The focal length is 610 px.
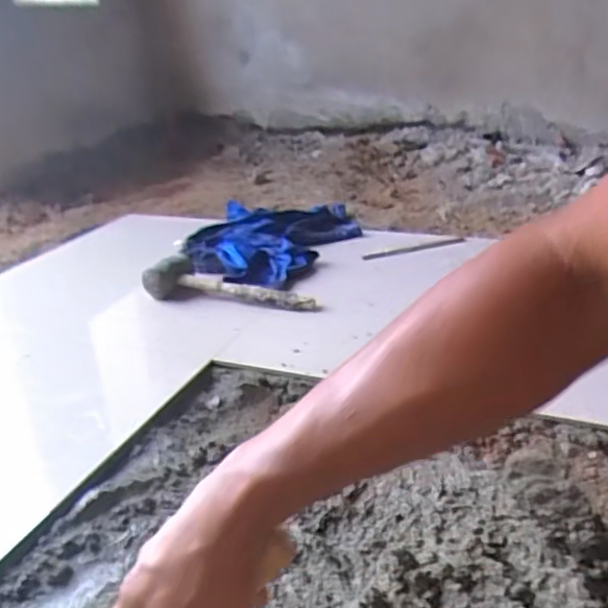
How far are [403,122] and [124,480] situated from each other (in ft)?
6.00

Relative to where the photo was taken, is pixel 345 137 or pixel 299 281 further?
pixel 345 137

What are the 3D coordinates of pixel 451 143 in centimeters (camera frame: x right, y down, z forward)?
(48.0, -52.4, 200.5)

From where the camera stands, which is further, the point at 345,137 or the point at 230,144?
the point at 230,144

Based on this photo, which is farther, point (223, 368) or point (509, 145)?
point (509, 145)

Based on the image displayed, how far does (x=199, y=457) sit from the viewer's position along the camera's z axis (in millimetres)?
689

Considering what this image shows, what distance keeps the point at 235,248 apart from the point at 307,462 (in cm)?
88.2

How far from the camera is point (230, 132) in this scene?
2.49m

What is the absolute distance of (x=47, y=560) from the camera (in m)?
0.57

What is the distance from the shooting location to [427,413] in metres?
0.29

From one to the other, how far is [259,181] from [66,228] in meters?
0.57

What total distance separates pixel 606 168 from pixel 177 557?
1.69 m

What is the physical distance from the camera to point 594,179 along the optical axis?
5.139 ft

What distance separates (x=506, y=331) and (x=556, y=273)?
0.03 m

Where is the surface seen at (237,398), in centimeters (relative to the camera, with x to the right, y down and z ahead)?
(-8.8, 12.5, 80.9)

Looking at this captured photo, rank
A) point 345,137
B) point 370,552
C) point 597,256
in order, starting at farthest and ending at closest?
1. point 345,137
2. point 370,552
3. point 597,256

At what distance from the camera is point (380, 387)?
297 mm

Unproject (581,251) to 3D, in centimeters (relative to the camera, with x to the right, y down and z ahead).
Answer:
(12.0, -2.3, 26.5)

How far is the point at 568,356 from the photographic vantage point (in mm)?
288

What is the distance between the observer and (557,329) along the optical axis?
0.922 feet

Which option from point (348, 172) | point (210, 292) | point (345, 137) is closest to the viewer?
point (210, 292)

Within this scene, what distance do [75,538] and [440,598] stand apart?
1.144 feet

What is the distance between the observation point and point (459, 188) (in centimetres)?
164.9
